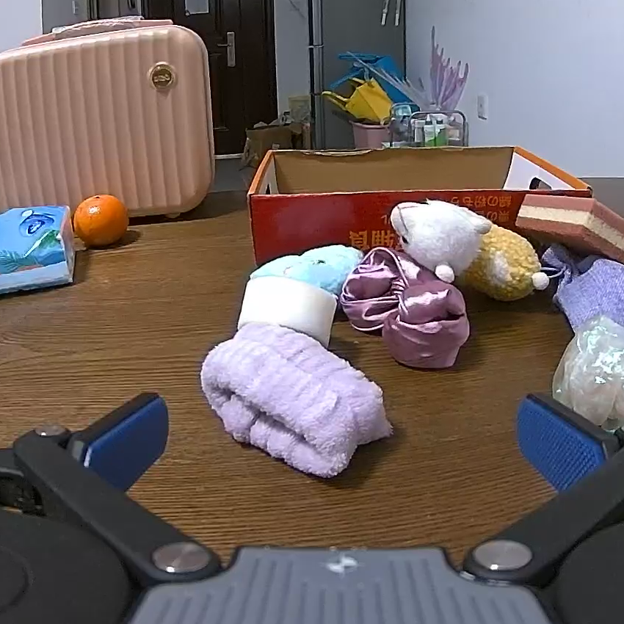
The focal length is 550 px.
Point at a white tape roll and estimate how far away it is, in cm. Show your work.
Location: (275, 299)
Endpoints: (243, 298), (332, 317)
Apparent size = √((332 − 243)² + (317 − 298)²) = 91 px
Actual size ≈ 5.6 cm
Distance from the camera = focal length × actual size ÷ apparent size = 550 × 5.6 ÷ 91 = 33.8 cm
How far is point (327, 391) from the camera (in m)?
0.263
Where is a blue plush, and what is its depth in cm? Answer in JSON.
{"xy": [324, 266], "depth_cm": 41.3}
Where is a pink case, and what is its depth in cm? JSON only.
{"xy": [92, 108], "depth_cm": 58.2}
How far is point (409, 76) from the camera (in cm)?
308.5
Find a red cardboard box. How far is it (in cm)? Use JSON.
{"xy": [308, 200], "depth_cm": 48.3}
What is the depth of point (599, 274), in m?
0.382
